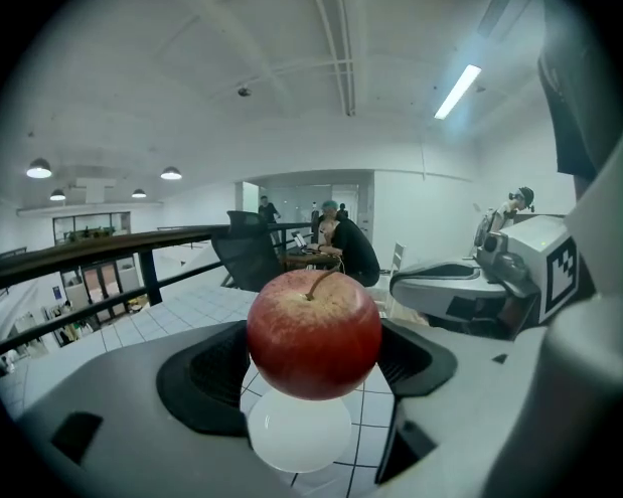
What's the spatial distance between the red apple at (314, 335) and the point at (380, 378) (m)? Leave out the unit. 0.31
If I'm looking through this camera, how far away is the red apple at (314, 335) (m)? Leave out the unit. 0.05
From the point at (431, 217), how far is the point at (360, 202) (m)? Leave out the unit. 2.06
